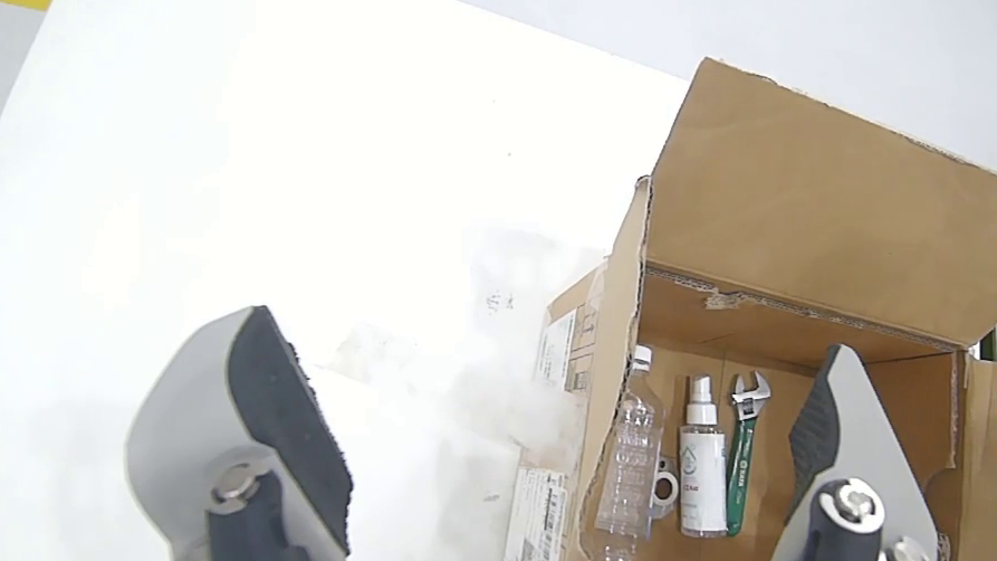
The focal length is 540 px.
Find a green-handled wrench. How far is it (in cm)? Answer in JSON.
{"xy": [748, 402], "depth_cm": 51.3}
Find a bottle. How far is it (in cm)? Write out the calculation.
Location: (703, 443)
Edges: (701, 376), (703, 536)
Span in the image = sqrt((703 - 701)**2 + (536 - 376)**2) = 160 px
True span ~ 13.8 cm
Distance = focal length * true span / span in the image = 540 * 13.8 / 160 = 46.6 cm
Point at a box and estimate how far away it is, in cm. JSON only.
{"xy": [783, 230], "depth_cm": 33.1}
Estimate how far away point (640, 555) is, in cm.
46.5
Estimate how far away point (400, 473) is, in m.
0.427
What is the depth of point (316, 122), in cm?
44.8
